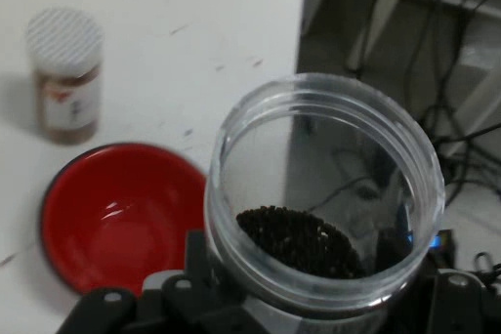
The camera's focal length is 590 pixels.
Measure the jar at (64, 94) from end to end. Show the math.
True span ≈ 12.8 cm
Endpoints: (64, 8), (64, 144)
Span in the image = 144 − 8 = 136 px
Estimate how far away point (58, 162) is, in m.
0.57
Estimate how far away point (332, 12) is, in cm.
152.5
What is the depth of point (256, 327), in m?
0.12
